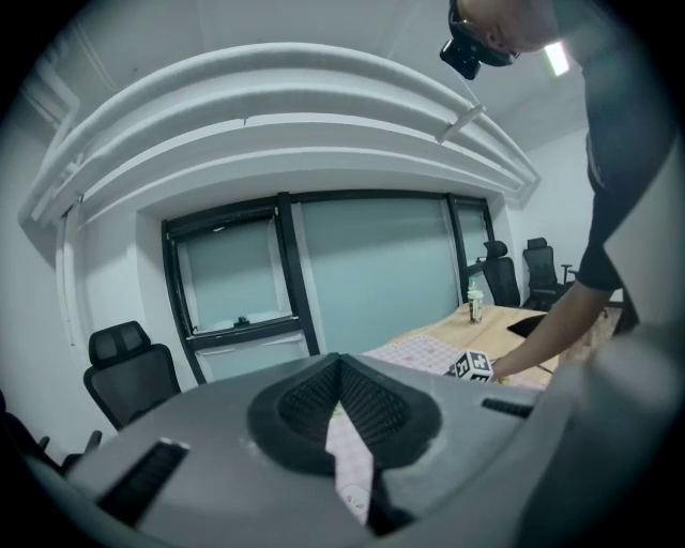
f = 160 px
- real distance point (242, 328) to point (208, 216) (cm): 81
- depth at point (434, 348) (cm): 68
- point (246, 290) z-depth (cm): 104
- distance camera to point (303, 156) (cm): 80
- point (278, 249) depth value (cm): 107
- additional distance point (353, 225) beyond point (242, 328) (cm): 26
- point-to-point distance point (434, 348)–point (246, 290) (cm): 120
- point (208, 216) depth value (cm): 88
